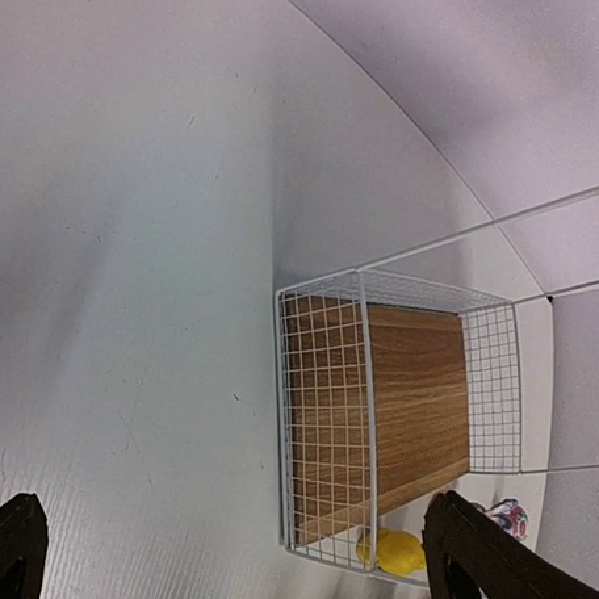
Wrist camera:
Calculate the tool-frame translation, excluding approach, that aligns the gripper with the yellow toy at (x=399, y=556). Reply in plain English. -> The sideways and vertical offset from the gripper's axis to the yellow toy at (x=399, y=556) is 13.7 centimeters to the right and 24.5 centimeters down.
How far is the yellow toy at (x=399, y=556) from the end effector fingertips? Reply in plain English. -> The Euclidean distance from the gripper fingertips to the yellow toy at (x=399, y=556) is 31.0 centimeters.
